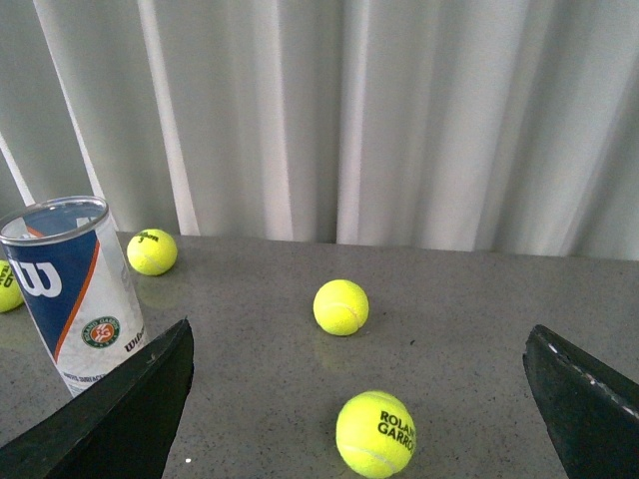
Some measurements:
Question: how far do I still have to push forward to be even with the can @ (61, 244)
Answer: About 156 millimeters.

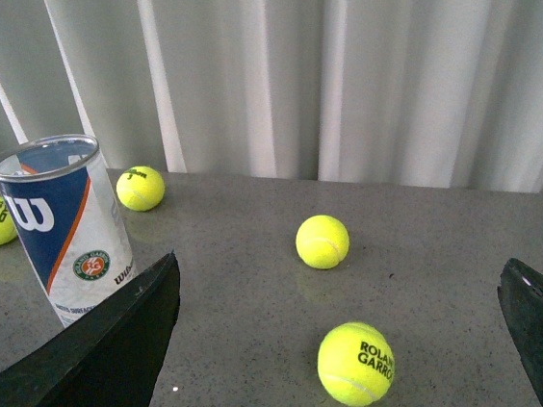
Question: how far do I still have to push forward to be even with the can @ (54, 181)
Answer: About 158 millimeters.

